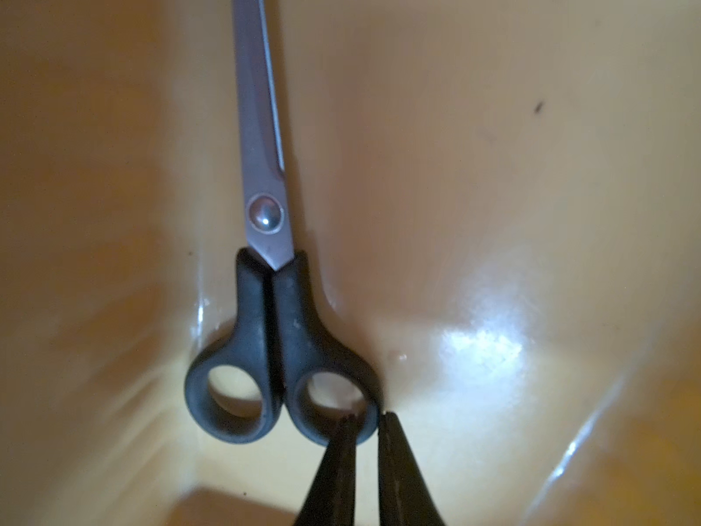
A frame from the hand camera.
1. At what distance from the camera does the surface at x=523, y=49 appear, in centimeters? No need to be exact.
6 cm
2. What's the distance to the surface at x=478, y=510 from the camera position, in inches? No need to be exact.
4 in
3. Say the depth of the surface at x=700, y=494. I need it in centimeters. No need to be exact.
7 cm
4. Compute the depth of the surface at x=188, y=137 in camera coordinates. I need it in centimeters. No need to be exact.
8 cm
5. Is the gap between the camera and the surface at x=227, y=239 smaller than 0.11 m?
Yes
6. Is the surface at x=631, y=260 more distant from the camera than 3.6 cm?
Yes
